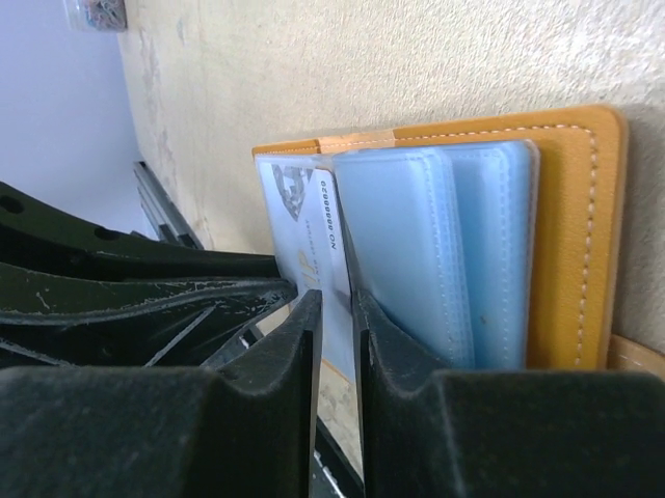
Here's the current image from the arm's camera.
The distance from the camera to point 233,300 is 18 cm.
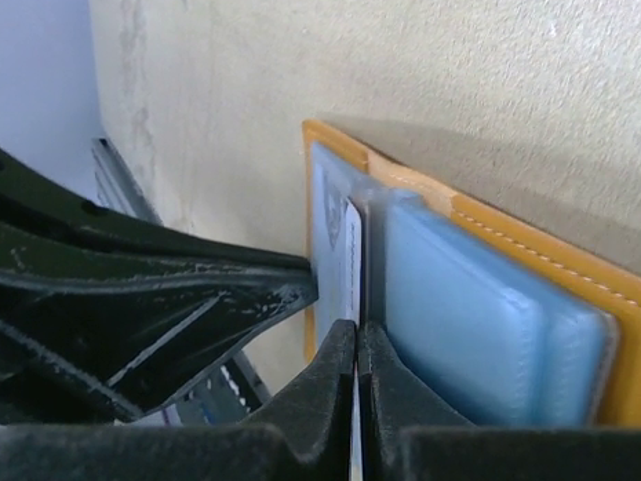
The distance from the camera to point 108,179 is 64 cm.
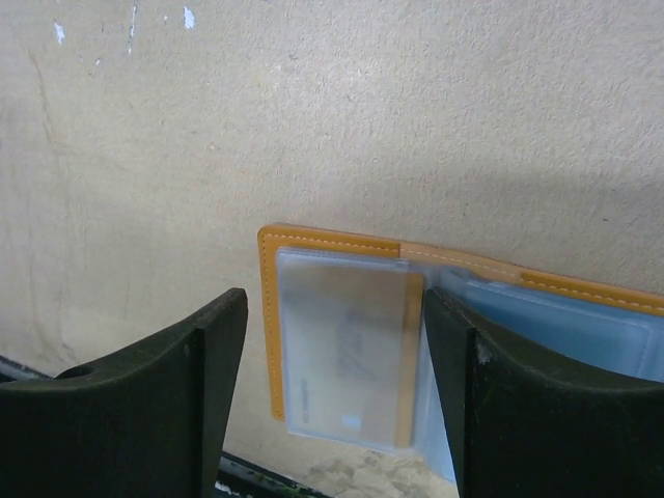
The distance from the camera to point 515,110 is 12 cm.
